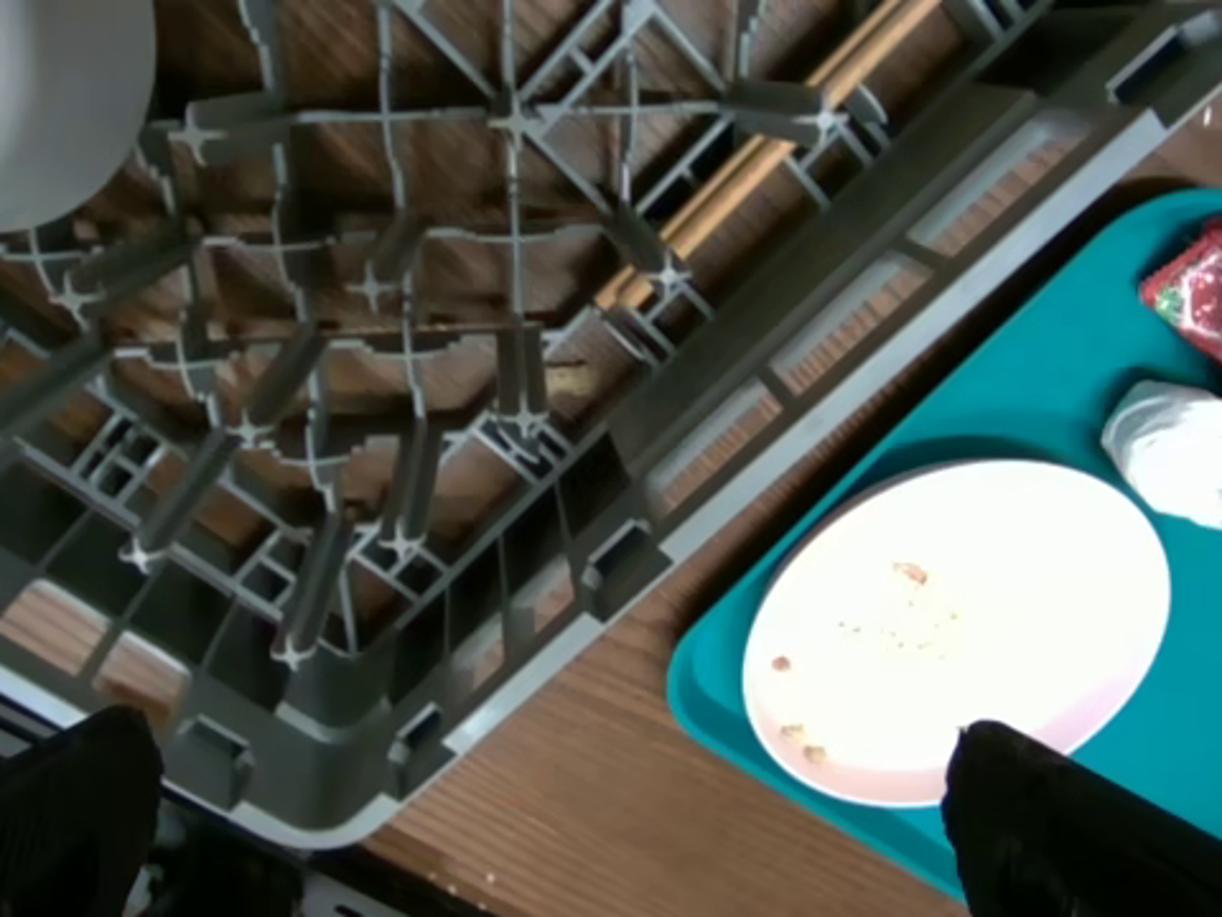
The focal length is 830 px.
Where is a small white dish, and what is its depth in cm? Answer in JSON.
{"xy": [966, 607], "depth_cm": 36.8}
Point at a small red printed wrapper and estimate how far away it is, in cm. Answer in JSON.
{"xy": [1213, 291], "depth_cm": 30.1}
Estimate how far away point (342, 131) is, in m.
0.27
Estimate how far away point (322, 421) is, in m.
0.30
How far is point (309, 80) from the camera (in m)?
0.26
